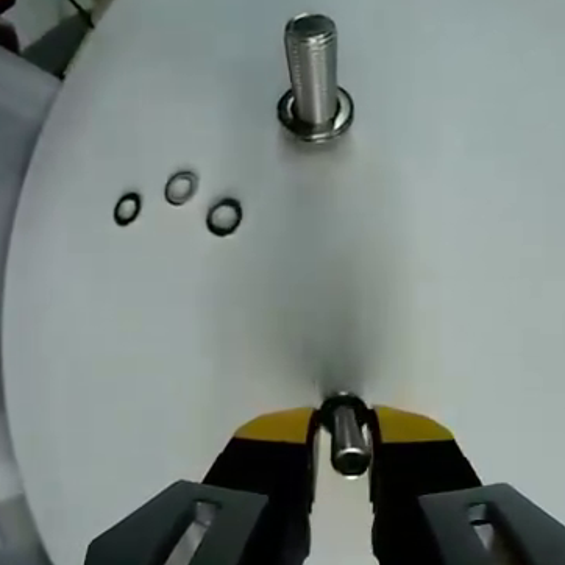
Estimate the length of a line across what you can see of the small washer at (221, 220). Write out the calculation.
Physical span ≈ 1.8 cm
Endpoints: (211, 231), (238, 203)
Span in pixels = √((238 − 211)² + (231 − 203)²) = 39 px
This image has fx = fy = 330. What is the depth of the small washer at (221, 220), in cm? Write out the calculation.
Depth = focal length × physical span ÷ span in pixels = 330 × 1.8 ÷ 39 = 15.2 cm
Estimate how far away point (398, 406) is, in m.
0.127
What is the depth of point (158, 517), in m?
0.046
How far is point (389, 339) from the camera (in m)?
0.135
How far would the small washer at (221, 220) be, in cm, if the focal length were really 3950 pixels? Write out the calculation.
Depth = focal length × physical span ÷ span in pixels = 3950 × 1.8 ÷ 39 = 182.3 cm
